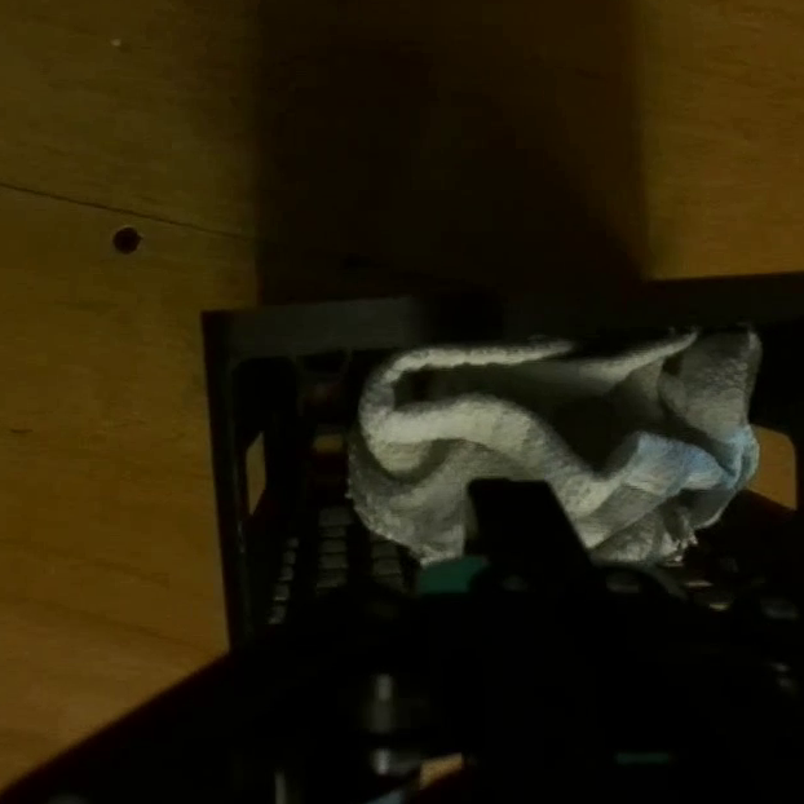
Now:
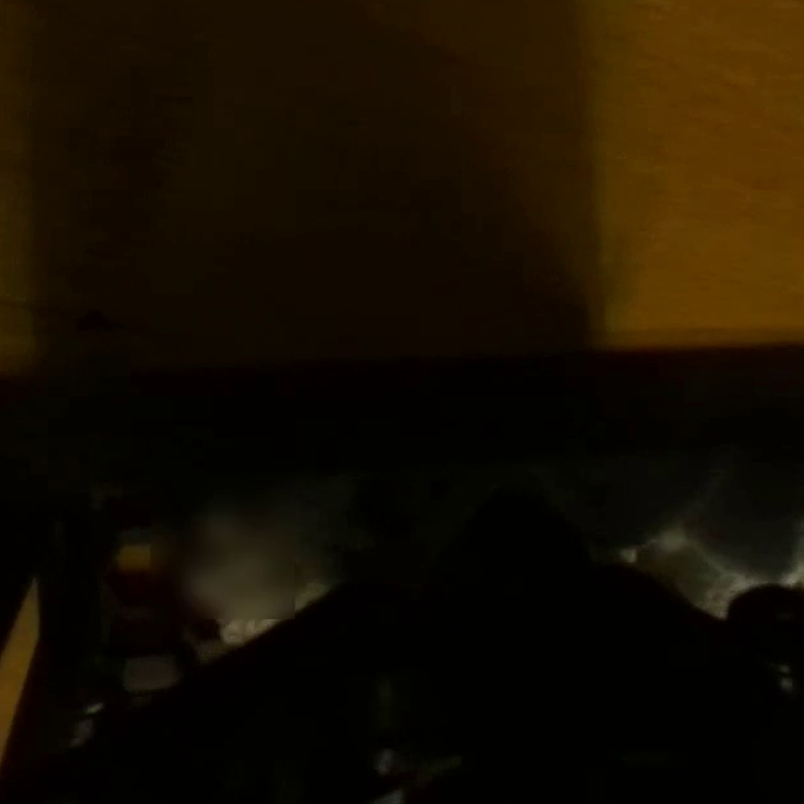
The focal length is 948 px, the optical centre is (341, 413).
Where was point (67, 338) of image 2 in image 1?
[336, 271]
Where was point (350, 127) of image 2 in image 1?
[522, 126]
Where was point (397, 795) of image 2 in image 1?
on the gripper
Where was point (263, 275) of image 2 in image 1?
[461, 229]
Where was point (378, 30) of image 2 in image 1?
[542, 59]
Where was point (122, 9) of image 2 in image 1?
[373, 59]
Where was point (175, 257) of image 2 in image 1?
[404, 218]
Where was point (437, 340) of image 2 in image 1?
[582, 271]
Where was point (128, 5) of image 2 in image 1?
[377, 56]
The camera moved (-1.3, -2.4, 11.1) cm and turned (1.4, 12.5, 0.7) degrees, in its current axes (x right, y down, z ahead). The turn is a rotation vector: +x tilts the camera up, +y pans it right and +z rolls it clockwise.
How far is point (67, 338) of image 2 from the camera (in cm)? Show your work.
Match in image 1: (336, 271)
Lens distortion: small
Corrected for the turn = (336, 271) rotated by (-1.4, -12.5, -0.7) degrees = (124, 293)
Shift in x = 124 − 67 = 57 px
Pixels from centre = 124 − 341 = -217 px
Depth = (focal length × move right − pixels from centre × move ahead) ÷ shift = (948 × (-1.3) − (-217) × 11.1) ÷ 57 = (-1232.4 − (-2408.7)) ÷ 57 = 1176.3 ÷ 57 = 20.6 cm
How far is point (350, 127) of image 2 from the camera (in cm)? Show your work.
Match in image 1: (522, 126)
Lens distortion: small
Corrected for the turn = (522, 126) rotated by (-1.4, -12.5, -0.7) degrees = (309, 155)
Shift in x = 309 − 350 = -41 px
Pixels from centre = 309 − 341 = -32 px
Depth = (focal length × move right − pixels from centre × move ahead) ÷ shift = (948 × (-1.3) − (-32) × 11.1) ÷ (-41) = (-1232.4 − (-355.2)) ÷ (-41) = -877.2 ÷ (-41) = 21.4 cm
